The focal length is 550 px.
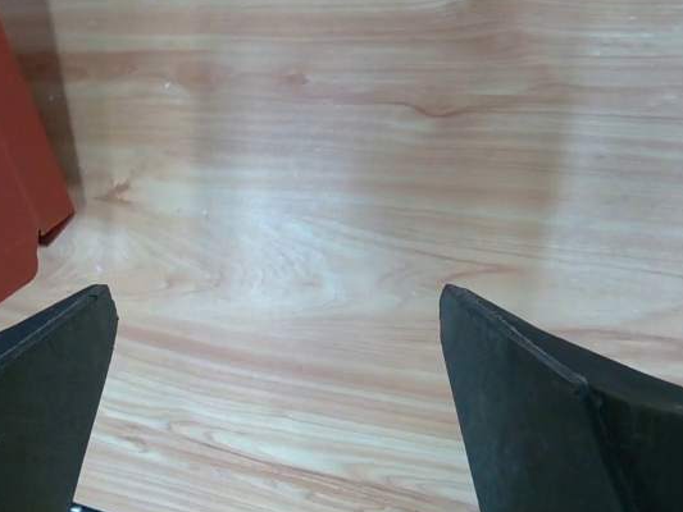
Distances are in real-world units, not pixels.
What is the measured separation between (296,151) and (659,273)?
5.86 inches

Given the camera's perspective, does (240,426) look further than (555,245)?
Yes

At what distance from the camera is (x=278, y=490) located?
29.2cm

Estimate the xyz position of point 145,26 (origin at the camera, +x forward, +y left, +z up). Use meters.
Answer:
(0.241, 0.091, 0.107)

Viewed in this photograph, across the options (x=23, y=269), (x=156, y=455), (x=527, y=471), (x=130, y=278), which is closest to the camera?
(x=527, y=471)

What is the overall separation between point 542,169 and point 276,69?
11.6cm

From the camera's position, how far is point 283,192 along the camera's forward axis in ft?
0.811

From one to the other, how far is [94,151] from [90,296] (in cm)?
16.5

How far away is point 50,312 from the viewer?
0.115 meters

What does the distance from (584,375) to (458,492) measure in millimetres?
198

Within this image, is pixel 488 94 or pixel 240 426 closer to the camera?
pixel 488 94

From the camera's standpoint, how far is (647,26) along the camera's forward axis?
0.653 ft

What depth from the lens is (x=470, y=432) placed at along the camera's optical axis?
130 millimetres

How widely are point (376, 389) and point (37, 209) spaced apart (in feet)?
0.592

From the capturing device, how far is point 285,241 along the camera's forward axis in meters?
0.253

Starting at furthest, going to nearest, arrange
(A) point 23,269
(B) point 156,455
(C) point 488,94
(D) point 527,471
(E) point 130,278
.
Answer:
1. (B) point 156,455
2. (E) point 130,278
3. (A) point 23,269
4. (C) point 488,94
5. (D) point 527,471

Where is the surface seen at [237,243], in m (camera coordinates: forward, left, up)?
(0.259, 0.050, 0.006)

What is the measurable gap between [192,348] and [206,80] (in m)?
0.136

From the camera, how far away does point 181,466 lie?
1.000 ft

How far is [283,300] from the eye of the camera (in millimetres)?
261

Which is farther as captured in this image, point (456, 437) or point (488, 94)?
point (456, 437)

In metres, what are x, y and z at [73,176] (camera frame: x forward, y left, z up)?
(0.272, 0.140, 0.042)

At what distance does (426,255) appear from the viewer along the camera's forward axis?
0.239 metres
